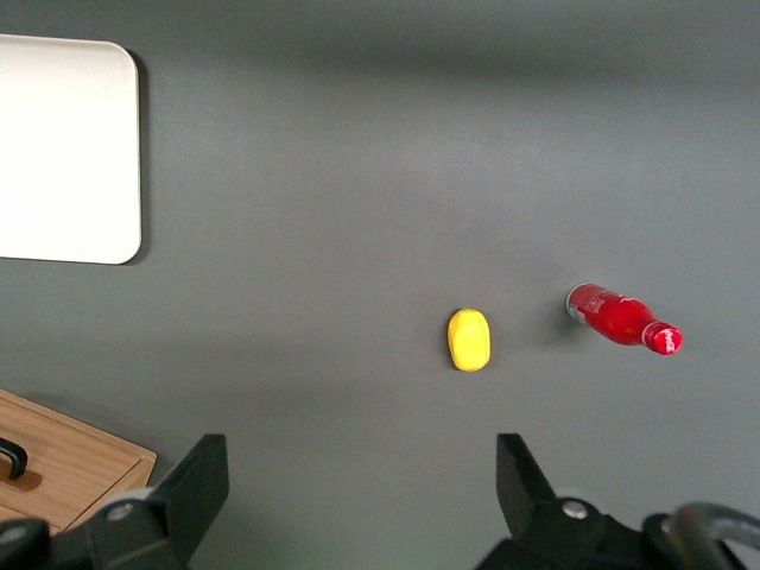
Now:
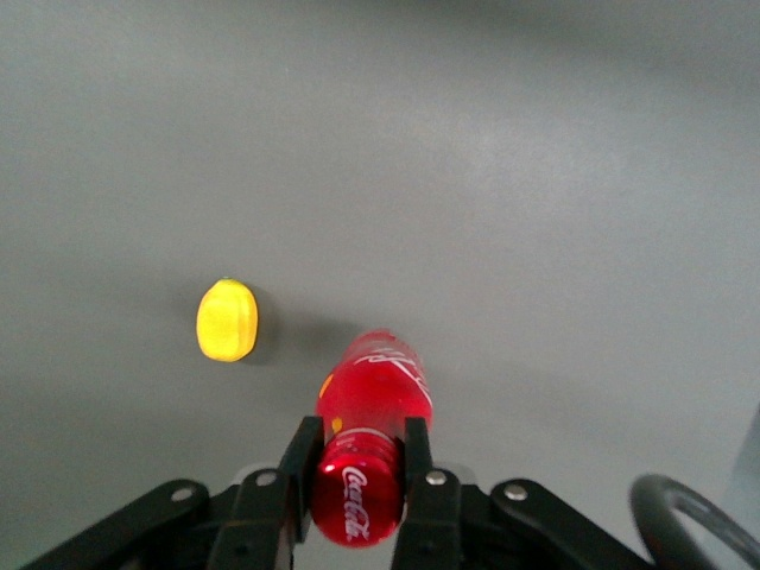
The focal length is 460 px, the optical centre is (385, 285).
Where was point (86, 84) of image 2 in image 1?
[331, 188]
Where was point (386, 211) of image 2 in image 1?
[568, 233]
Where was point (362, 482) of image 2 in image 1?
moved
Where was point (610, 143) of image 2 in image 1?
[724, 148]
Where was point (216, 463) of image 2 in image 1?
[466, 452]
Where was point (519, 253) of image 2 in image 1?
[671, 243]
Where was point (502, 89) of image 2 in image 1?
[638, 127]
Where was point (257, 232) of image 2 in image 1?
[474, 269]
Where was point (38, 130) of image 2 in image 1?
[300, 228]
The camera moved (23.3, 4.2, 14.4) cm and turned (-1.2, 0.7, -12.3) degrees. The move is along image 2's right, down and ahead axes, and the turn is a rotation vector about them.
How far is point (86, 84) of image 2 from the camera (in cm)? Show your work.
In image 1: (331, 188)
Lens distortion: small
Corrected for the turn = (331, 188) rotated by (1.2, -0.7, 12.3) degrees = (348, 168)
Disparity in x = 348 - 86 = 262 px
Pixels from centre = 348 - 385 = -37 px
Depth = (focal length × move right - pixels from centre × move ahead) / disparity = (460 × 23.3 - (-37) × 14.4) / 262 = (10718 - (-532.8)) / 262 = 11250.8 / 262 = 42.9 cm
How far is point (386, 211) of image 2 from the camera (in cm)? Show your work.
In image 1: (568, 233)
Lens distortion: small
Corrected for the turn = (568, 233) rotated by (1.2, -0.7, 12.3) degrees = (570, 263)
Disparity in x = 570 - 386 = 184 px
Pixels from centre = 570 - 385 = 185 px
Depth = (focal length × move right - pixels from centre × move ahead) / disparity = (460 × 23.3 - 185 × 14.4) / 184 = (10718 - 2664) / 184 = 8054 / 184 = 43.8 cm
